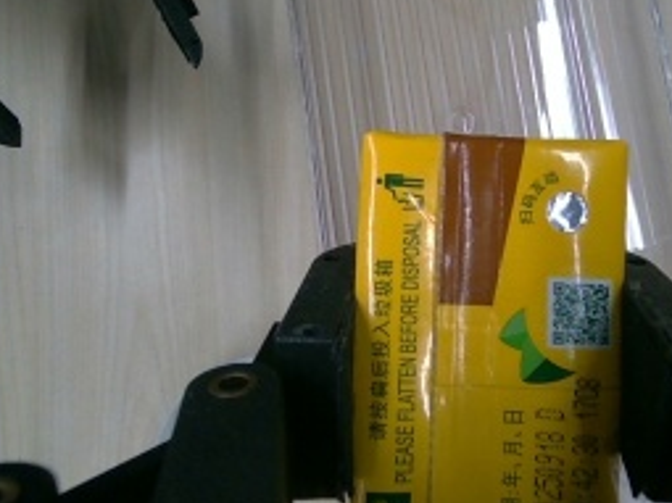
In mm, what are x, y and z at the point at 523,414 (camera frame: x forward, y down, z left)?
(77, 23, -26)

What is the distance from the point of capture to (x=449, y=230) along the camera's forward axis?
3.08 inches

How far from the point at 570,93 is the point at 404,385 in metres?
0.277

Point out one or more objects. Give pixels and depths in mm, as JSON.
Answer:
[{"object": "carton", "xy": [491, 351], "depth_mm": 77}, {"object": "tray", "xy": [483, 35], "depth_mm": 312}]

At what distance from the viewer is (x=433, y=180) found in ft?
0.257

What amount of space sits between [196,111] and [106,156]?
0.167ft

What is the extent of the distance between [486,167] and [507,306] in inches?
0.77

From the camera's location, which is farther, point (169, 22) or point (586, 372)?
point (169, 22)

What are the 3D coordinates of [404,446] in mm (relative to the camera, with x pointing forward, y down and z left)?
(79, 27, -10)

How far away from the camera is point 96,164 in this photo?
0.315 meters

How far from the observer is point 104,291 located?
1.005 ft

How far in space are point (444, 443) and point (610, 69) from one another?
0.296m

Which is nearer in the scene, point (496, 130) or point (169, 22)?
point (169, 22)

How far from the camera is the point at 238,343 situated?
0.299 m

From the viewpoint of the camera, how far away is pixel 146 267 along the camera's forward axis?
30.6 centimetres

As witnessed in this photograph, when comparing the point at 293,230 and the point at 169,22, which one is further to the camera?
the point at 293,230

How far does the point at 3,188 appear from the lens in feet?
1.039

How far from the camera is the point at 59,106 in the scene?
32.0 centimetres
